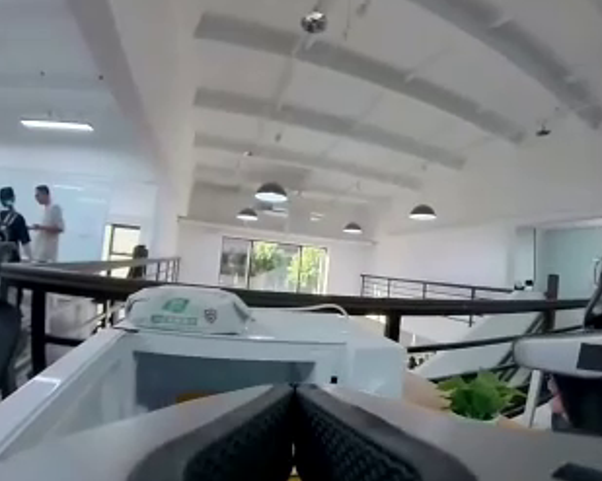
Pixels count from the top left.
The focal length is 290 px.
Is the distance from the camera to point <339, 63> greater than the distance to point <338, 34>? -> yes
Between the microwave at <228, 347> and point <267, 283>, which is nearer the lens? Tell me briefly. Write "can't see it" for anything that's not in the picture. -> Should be the microwave at <228, 347>.
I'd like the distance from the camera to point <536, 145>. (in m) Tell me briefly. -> Maybe 4.37 m.
